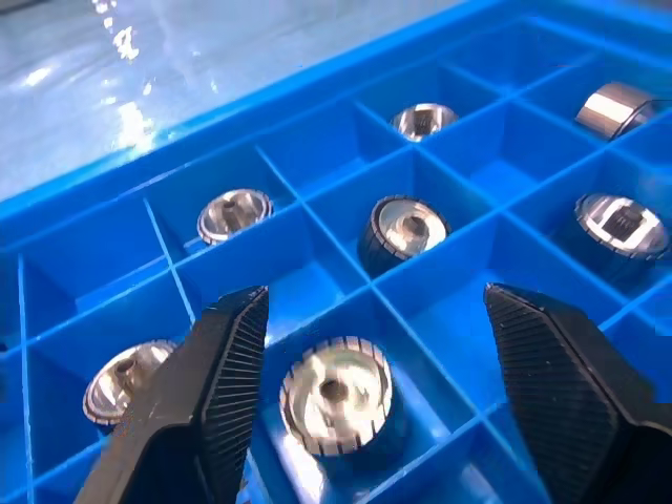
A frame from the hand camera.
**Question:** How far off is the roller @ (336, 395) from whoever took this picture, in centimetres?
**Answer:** Looks like 12.9 centimetres.

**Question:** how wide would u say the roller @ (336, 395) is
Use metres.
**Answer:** Somewhere near 0.038 metres.

